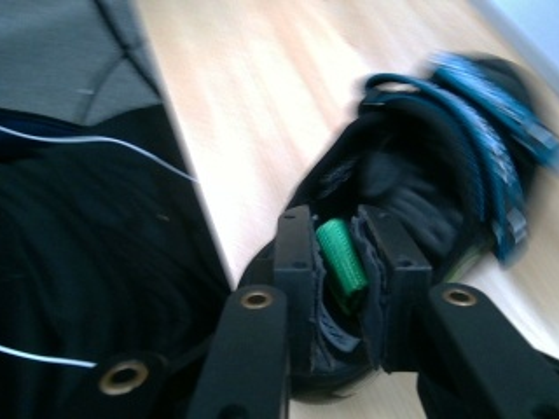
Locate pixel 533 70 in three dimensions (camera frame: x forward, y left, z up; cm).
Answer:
(22.0, -15.4, 8.4)

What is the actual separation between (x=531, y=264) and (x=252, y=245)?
0.14 meters

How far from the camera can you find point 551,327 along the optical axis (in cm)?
16.6

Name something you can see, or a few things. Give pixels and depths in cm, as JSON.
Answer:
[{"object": "black sandal", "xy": [421, 194], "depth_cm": 12.5}]

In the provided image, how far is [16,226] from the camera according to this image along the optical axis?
268 millimetres

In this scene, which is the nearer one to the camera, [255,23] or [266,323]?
[266,323]

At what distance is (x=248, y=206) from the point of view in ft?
0.68

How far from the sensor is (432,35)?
24.2 cm

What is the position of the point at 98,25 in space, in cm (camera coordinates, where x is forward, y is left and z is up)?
(131.0, 60.8, 62.2)

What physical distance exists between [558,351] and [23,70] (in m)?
1.54

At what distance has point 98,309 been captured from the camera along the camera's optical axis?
0.811 ft

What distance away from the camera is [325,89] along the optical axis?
234 millimetres

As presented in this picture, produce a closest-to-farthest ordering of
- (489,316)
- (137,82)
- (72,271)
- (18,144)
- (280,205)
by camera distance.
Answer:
(489,316), (280,205), (72,271), (18,144), (137,82)

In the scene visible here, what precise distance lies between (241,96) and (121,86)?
3.609ft

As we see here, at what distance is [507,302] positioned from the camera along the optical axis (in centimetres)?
17.2

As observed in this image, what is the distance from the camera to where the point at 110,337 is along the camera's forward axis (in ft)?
0.79

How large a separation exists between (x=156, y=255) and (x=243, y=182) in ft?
0.35

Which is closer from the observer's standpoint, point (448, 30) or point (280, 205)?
point (280, 205)
